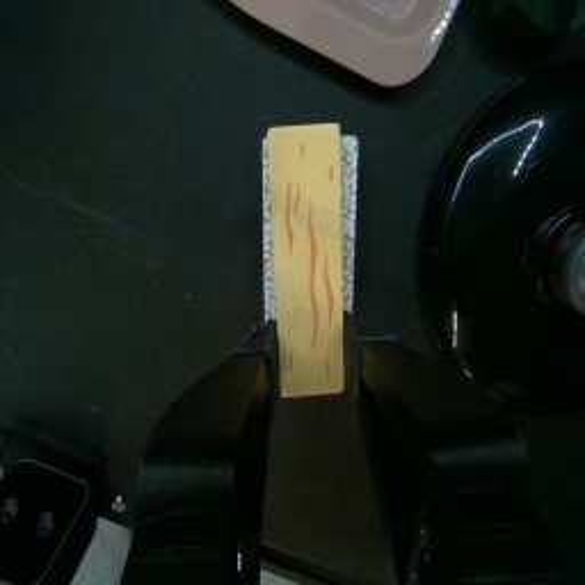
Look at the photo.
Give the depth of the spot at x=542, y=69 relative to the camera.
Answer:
14.7 centimeters from the camera.
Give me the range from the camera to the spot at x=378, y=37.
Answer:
14.3 centimeters, roughly.
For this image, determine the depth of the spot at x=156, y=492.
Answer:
It's about 7.0 centimeters away.
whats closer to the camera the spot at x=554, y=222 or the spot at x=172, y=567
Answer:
That would be the spot at x=172, y=567.
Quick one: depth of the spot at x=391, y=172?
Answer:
Maybe 15.8 centimeters.
